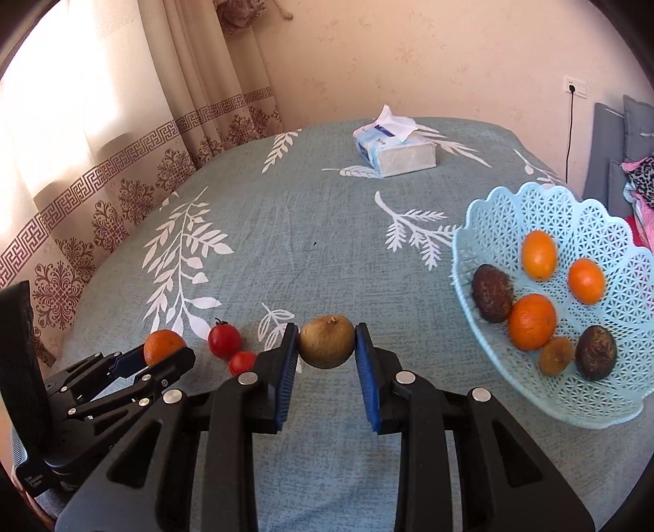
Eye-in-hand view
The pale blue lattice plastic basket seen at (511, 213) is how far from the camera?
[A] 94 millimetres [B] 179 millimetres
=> [B] 179 millimetres
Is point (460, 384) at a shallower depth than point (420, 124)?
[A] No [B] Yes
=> [B] Yes
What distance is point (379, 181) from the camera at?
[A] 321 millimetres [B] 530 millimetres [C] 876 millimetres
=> [A] 321 millimetres
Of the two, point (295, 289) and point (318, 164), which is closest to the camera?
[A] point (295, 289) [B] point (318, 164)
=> [A] point (295, 289)
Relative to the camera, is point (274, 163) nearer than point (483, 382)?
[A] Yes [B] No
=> [B] No
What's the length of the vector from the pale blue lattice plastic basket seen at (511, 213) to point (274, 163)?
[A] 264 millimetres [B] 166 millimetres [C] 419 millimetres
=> [C] 419 millimetres
